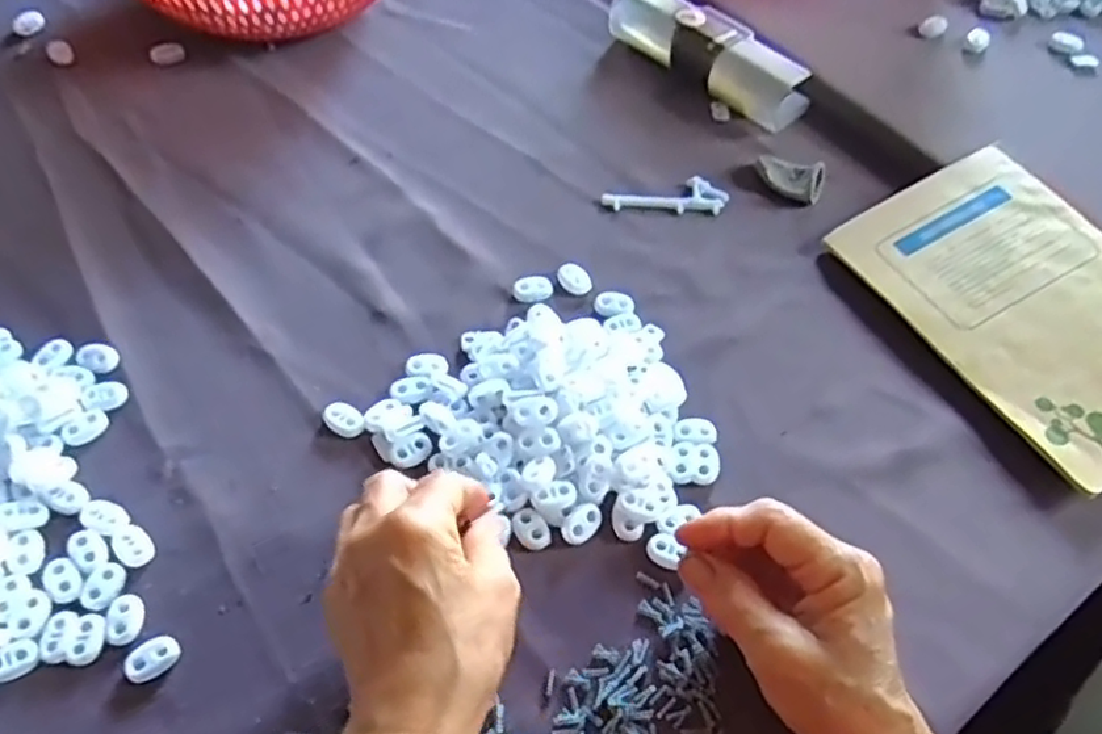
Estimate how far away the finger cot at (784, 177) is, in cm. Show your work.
Edges: (752, 165), (825, 174)
Real size ~ 4.7 cm
Size in pixels = sqrt((825 - 752)**2 + (174 - 165)**2) = 74 px
Focal length ~ 840 px
Distance = focal length * real size / size in pixels = 840 * 4.7 / 74 = 53.4 cm
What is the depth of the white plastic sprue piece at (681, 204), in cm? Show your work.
Edges: (601, 195), (728, 200)
Real size ~ 8.1 cm
Size in pixels = sqrt((728 - 601)**2 + (200 - 195)**2) = 127 px
Distance = focal length * real size / size in pixels = 840 * 8.1 / 127 = 53.6 cm
